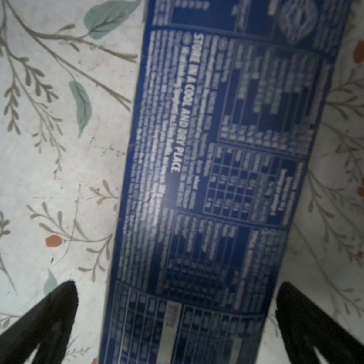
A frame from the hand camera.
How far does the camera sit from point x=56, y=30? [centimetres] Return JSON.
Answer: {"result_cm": 10.2}
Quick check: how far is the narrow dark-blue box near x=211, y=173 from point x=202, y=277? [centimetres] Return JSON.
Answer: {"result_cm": 3.7}
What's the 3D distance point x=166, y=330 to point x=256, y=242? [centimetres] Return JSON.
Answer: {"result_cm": 4.9}
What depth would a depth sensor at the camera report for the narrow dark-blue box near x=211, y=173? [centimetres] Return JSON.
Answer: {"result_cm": 7.2}
